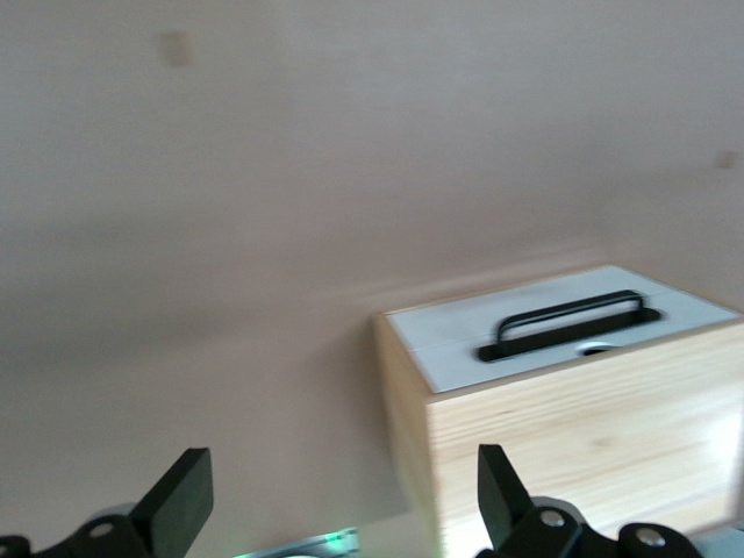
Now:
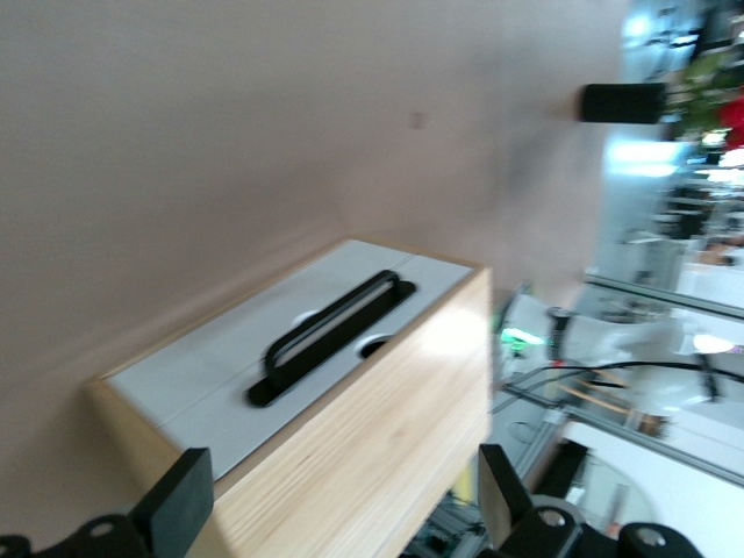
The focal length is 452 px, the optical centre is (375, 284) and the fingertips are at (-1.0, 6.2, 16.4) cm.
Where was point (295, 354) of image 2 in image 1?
[523, 335]
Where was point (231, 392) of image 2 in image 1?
[466, 346]
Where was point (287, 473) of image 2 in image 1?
[487, 415]
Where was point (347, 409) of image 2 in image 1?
[552, 390]
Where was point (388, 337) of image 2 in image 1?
[613, 347]
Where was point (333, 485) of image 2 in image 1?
[523, 451]
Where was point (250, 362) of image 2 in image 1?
[487, 332]
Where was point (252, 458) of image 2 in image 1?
[464, 389]
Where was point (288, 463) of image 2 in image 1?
[490, 407]
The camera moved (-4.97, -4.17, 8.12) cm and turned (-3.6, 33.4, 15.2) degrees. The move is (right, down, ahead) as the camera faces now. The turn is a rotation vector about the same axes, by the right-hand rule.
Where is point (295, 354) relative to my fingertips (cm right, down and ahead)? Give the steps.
Same point in image 1: (523, 335)
Lens distortion: small
Without the rotation = (523, 335) rotated by (3.6, -33.4, -15.2) degrees = (259, 301)
Disparity in y = 301 - 354 = -53 px
Pixels from centre = 301 - 284 = 17 px
Depth = (focal length × move down - pixels from centre × move ahead) / disparity = (452 × (-4.17) - 17 × 8.12) / (-53) = (-1884.84 - 138.04) / (-53) = -2022.88 / (-53) = 38.2 cm
Right of the camera = (x - centre x) × depth / focal length = (295 - 375) × 38.2 / 452 = -6.8 cm
Down from the camera = (y - centre y) × depth / focal length = (354 - 284) × 38.2 / 452 = 5.9 cm
From the fingertips = (right, down, depth) - fingertips = (-6.8, 5.9, 38.2) - (-1.0, 6.2, 16.4) = (-5.8, -0.3, 21.8) cm
Between the fingers? no
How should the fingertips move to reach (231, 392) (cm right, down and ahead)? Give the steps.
Same point in image 1: (466, 346)
Lens distortion: small
Without the rotation = (466, 346) rotated by (3.6, -33.4, -15.2) degrees = (206, 329)
Disparity in y = 329 - 392 = -63 px
Pixels from centre = 329 - 284 = 45 px
Depth = (focal length × move down - pixels from centre × move ahead) / disparity = (452 × (-4.17) - 45 × 8.12) / (-63) = (-1884.84 - 365.4) / (-63) = -2250.24 / (-63) = 35.7 cm
Right of the camera = (x - centre x) × depth / focal length = (231 - 375) × 35.7 / 452 = -11.4 cm
Down from the camera = (y - centre y) × depth / focal length = (392 - 284) × 35.7 / 452 = 8.5 cm
From the fingertips = (right, down, depth) - fingertips = (-11.4, 8.5, 35.7) - (-1.0, 6.2, 16.4) = (-10.4, 2.3, 19.3) cm
Between the fingers? no
